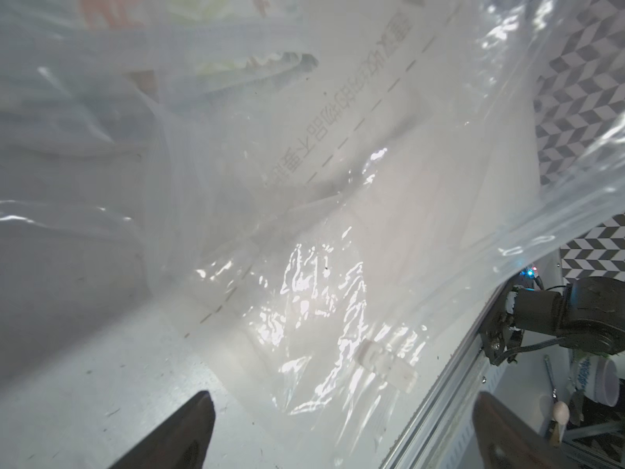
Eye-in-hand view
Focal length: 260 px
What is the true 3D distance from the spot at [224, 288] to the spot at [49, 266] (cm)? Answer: 8.0 cm
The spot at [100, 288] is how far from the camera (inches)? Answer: 5.2 in
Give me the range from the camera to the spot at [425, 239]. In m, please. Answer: 0.295 m
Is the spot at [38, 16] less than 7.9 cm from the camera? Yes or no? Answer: no
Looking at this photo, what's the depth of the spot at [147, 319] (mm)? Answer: 144 mm
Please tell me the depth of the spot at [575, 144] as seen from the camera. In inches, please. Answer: 19.0 in
